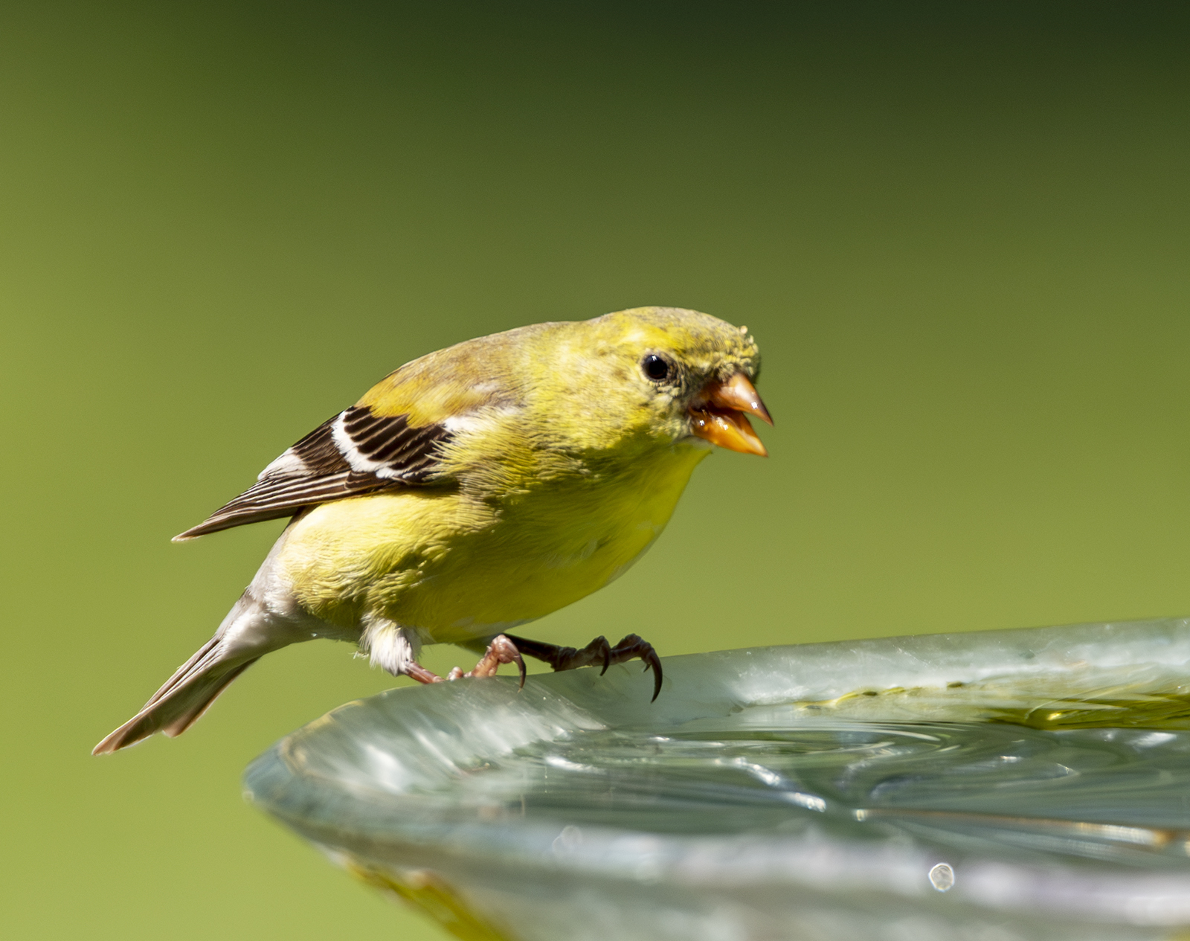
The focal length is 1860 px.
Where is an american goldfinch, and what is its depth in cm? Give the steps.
Location: (480, 498)
Endpoints: (94, 750), (756, 349)
Apparent size = sqrt((756 - 94)**2 + (750 - 349)**2) = 774 px
True size ~ 11.3 cm
Depth = focal length * true size / apparent size = 1860 * 11.3 / 774 = 27.2 cm
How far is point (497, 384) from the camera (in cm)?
28.1
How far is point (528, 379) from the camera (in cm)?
27.9
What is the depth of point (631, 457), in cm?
26.7
